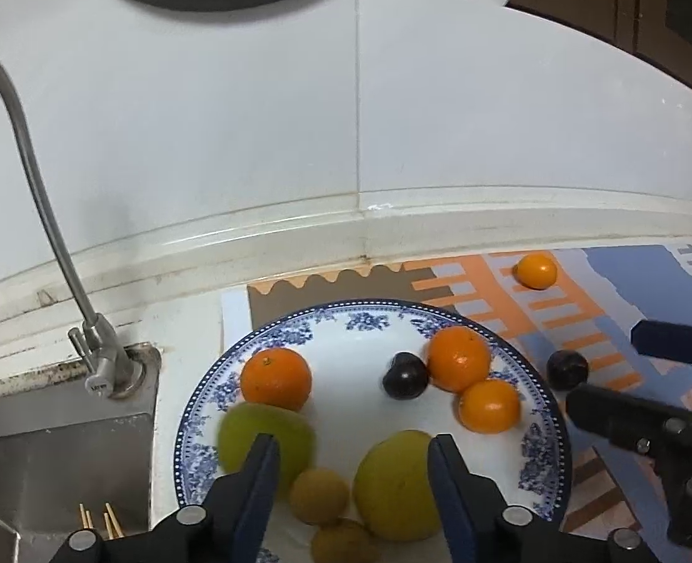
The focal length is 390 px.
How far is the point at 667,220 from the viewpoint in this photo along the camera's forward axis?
1.411ft

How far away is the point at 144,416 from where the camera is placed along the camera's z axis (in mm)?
228

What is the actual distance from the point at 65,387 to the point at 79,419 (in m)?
0.04

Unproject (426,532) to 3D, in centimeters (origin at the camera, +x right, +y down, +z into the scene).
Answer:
(3.4, 10.2, 13.2)

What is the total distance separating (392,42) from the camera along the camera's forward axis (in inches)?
10.28

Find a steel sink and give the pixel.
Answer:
[2,483]

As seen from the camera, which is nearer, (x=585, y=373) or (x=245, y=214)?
(x=585, y=373)

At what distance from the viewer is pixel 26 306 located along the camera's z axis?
273mm

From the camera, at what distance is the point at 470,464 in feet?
0.58

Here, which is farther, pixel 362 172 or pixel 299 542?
pixel 362 172

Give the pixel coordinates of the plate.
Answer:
[542, 465]

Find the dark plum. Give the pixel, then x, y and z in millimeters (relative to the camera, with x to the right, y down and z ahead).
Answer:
(567, 369), at (141, 51, 210)

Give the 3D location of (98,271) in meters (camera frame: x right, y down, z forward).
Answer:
(-0.216, -0.017, 0.287)

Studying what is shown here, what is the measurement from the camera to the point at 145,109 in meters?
0.24

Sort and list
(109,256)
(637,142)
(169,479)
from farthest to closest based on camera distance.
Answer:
(637,142)
(109,256)
(169,479)

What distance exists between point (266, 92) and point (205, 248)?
136 mm

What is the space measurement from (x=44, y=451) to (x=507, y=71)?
0.49 meters

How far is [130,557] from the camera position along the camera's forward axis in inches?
2.28

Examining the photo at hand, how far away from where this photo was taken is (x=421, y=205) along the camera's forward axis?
350 millimetres

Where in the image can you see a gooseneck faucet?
(31,167)

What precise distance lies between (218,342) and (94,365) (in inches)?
3.68
